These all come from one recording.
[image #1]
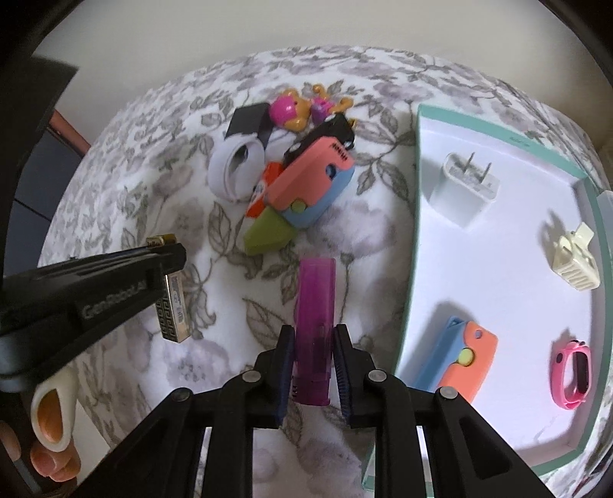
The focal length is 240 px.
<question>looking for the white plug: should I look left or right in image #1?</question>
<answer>right</answer>
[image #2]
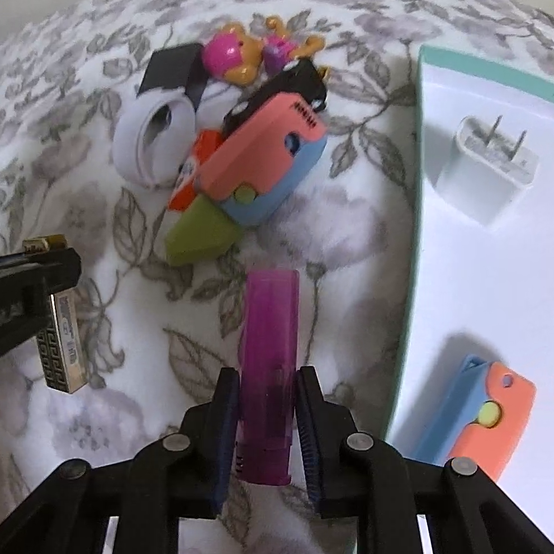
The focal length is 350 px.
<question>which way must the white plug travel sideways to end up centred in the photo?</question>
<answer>left</answer>
